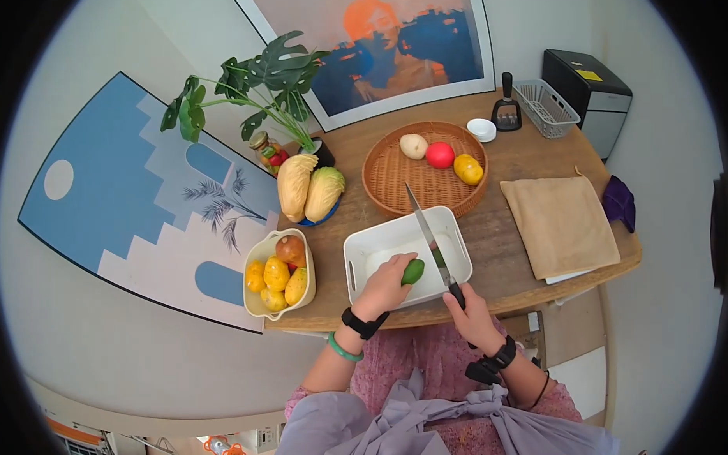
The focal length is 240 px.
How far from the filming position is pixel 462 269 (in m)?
0.502

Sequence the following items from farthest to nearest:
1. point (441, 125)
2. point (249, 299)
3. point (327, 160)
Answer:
1. point (327, 160)
2. point (441, 125)
3. point (249, 299)

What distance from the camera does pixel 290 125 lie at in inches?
24.92

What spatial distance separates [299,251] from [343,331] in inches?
9.42

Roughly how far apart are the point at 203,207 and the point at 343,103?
60.8cm

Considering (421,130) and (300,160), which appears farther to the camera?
(421,130)

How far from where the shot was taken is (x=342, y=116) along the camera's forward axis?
87.1 centimetres

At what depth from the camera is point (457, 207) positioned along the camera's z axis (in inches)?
20.33

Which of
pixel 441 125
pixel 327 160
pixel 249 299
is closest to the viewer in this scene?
pixel 249 299

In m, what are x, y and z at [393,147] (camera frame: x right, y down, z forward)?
(0.092, -0.252, 0.727)

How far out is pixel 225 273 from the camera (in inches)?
22.07

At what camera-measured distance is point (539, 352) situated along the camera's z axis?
2.486 ft

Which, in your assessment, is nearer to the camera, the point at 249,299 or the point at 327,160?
the point at 249,299

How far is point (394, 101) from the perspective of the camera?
2.592ft

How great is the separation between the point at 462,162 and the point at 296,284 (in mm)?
502

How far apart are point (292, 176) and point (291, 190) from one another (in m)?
0.037

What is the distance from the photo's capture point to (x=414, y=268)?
45.2 centimetres

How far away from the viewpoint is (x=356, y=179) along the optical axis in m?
0.754

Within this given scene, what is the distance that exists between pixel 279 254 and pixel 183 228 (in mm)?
278

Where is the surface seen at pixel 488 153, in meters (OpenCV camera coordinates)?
(0.345, -0.207, 0.579)

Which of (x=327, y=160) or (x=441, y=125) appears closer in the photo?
(x=441, y=125)

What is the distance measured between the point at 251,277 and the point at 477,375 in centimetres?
55.5

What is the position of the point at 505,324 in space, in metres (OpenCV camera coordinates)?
(0.656, 0.445, 0.907)
